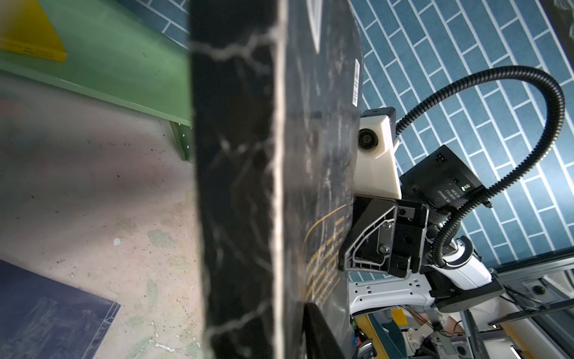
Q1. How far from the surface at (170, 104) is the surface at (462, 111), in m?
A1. 0.768 meters.

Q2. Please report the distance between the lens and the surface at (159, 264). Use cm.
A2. 33.0 centimeters.

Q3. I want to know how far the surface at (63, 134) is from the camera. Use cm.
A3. 29.5 centimeters.

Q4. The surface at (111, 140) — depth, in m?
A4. 0.349 meters.

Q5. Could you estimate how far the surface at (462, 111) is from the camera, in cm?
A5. 58.9 centimeters.

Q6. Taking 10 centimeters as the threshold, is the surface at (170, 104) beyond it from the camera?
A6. Yes.

